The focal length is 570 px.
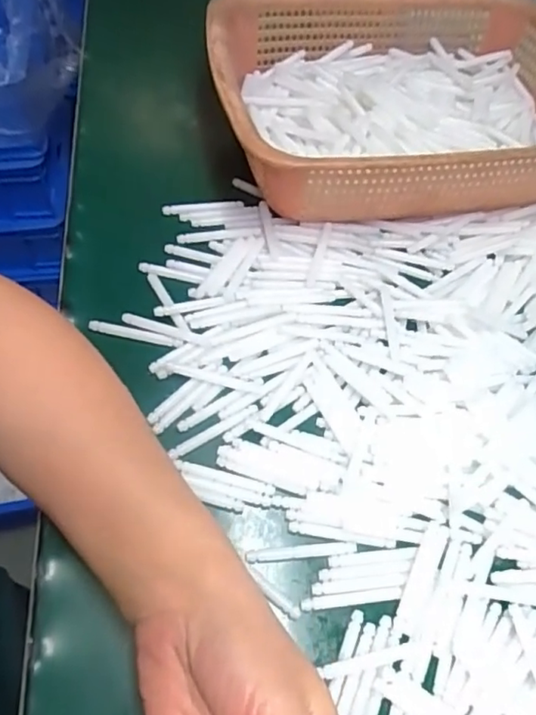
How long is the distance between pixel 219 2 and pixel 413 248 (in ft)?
0.781

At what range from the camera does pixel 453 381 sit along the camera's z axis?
0.347 metres

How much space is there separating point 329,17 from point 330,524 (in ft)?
1.314

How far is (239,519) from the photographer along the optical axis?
12.13 inches

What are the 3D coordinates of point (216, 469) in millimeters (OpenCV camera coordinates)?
(-29, 63, 319)

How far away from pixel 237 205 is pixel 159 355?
13.8 centimetres

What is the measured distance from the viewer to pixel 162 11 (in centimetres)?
64.7

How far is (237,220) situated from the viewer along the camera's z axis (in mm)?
417

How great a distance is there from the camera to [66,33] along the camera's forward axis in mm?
785

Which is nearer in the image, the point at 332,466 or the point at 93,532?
the point at 93,532

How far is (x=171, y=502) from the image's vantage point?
259 millimetres

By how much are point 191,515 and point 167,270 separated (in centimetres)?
18.9

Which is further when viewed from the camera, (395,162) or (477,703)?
(395,162)

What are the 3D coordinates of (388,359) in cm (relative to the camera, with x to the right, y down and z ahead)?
(7.8, 0.1, 36.0)

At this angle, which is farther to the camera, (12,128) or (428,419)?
(12,128)

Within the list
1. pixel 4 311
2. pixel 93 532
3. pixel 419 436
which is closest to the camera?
pixel 93 532

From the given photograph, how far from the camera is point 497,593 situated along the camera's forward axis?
0.955 ft

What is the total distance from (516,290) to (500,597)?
208 millimetres

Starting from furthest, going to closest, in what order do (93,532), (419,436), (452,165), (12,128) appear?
1. (12,128)
2. (452,165)
3. (419,436)
4. (93,532)

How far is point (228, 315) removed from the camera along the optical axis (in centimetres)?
37.1

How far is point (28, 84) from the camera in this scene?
67.5cm

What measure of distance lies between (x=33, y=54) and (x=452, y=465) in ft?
2.310

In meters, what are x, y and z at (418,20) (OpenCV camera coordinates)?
(0.127, -0.284, 0.476)
